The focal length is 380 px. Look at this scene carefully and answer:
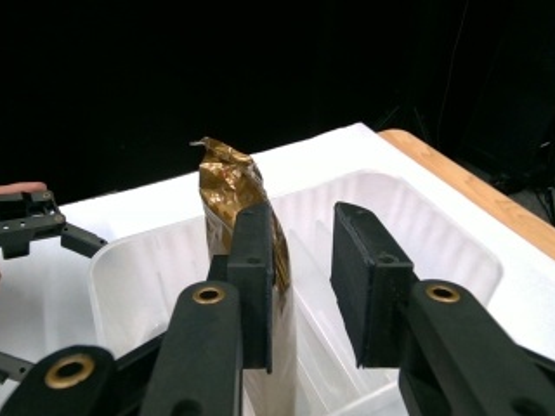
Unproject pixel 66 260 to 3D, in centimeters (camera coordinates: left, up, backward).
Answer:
(20.0, -5.0, -35.2)

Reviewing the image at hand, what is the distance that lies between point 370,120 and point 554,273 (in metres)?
1.26

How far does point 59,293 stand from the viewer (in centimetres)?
32.4

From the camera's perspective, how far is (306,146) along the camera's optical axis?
505 millimetres

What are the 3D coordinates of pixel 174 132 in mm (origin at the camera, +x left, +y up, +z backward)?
(341, 249, -1237)

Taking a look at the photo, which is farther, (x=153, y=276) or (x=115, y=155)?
(x=115, y=155)

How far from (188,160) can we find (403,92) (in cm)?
81.8

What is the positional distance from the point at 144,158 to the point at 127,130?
11.9cm

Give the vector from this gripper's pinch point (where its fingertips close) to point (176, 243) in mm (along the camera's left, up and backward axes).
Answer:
(78, -19, -152)

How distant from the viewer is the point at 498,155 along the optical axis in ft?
4.89

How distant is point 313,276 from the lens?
327 mm

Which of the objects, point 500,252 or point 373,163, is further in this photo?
point 373,163

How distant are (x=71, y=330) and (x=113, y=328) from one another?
0.340 ft

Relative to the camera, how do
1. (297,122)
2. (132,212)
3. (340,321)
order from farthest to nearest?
1. (297,122)
2. (132,212)
3. (340,321)

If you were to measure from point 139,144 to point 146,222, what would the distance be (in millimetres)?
913

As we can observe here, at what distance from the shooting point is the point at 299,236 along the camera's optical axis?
12.14 inches

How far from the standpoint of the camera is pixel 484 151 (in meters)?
1.53

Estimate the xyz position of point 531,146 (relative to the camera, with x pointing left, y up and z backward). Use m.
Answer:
(-0.931, 0.226, -1.392)

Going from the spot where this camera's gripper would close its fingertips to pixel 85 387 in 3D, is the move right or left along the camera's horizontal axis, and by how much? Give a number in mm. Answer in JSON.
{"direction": "left", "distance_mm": 33}

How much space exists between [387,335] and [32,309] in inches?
13.09

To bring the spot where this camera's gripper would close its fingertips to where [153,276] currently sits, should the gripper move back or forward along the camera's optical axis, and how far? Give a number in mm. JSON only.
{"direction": "forward", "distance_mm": 156}

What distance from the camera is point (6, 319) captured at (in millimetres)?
304

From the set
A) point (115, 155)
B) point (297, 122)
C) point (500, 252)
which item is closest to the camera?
point (500, 252)

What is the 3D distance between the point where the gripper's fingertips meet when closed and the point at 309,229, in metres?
0.20

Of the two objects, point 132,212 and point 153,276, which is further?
point 132,212

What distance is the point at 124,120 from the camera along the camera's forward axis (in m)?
1.14

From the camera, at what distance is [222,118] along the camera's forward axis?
1.27m
